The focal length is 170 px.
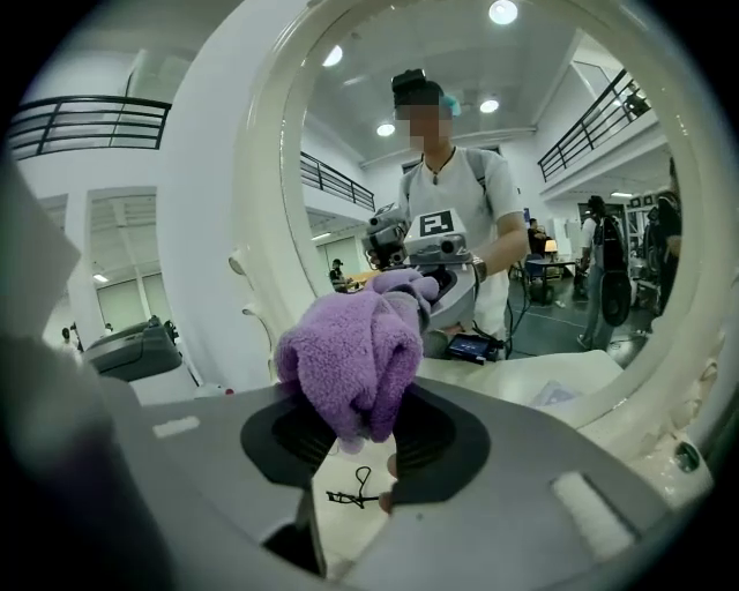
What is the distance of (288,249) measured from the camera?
0.546ft

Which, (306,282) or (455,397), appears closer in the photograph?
(455,397)

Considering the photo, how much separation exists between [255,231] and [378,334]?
0.165 metres

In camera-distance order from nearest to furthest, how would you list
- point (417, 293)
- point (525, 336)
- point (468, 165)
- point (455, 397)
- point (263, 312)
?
point (455, 397) < point (417, 293) < point (263, 312) < point (468, 165) < point (525, 336)

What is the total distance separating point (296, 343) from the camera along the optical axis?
7.5 centimetres

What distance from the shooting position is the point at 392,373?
0.078m

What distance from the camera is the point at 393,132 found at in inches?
145.99

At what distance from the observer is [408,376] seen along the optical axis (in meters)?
0.078

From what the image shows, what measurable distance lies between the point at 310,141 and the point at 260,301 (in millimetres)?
4623

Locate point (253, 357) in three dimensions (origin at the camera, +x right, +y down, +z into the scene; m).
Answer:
(-0.180, 0.105, 0.235)

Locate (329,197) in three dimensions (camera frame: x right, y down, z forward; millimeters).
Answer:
(-863, -2062, 3573)

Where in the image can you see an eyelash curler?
(352,498)

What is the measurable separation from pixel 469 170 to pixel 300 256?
0.604 metres

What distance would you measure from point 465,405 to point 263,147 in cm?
27.2

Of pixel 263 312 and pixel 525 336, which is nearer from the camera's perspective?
pixel 263 312

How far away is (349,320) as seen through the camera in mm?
84

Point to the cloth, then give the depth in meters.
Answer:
(352, 352), 0.073 meters

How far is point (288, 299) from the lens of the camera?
0.516 feet

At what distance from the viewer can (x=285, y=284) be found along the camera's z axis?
159mm
